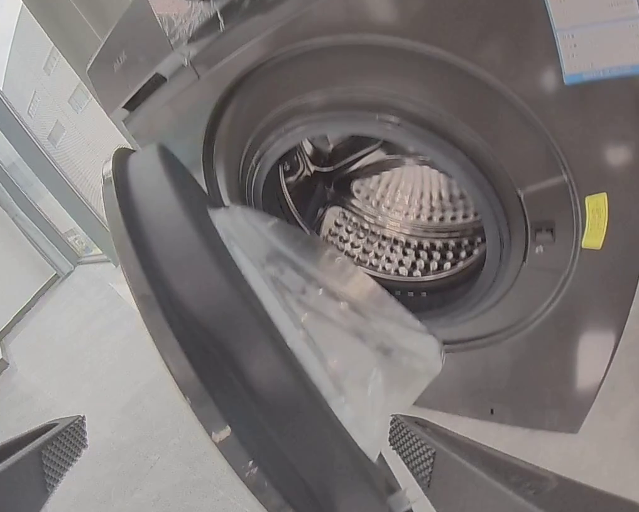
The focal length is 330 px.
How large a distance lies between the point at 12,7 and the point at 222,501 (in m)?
2.409

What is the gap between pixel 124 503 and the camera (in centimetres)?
68.8

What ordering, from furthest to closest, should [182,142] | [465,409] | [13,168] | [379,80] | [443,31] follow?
[13,168] → [465,409] → [182,142] → [379,80] → [443,31]

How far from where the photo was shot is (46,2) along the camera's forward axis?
2.102 ft

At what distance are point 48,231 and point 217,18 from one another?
388.1 cm

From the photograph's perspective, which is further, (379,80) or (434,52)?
(379,80)

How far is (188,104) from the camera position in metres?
0.340

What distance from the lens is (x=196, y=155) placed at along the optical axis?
40.4cm

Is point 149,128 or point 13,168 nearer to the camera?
point 149,128

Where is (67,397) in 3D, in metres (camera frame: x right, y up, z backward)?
(-1.205, -0.723, -1.221)

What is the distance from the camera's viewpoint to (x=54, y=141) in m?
1.749

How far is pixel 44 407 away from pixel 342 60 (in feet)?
6.501

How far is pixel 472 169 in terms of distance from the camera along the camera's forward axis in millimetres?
278

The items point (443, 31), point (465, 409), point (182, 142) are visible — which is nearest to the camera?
point (443, 31)

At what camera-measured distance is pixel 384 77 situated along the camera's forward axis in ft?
0.813

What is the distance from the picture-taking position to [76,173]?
6.265 ft

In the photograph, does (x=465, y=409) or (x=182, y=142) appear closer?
(x=182, y=142)

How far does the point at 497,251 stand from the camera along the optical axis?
326mm

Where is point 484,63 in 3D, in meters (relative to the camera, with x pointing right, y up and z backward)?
(0.123, 0.132, -0.208)

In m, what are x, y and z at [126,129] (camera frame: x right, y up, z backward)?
(-0.286, 0.199, -0.421)

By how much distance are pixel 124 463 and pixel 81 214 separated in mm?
2106

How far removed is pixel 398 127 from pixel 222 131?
0.200 metres

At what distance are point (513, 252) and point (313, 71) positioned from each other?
25.6cm
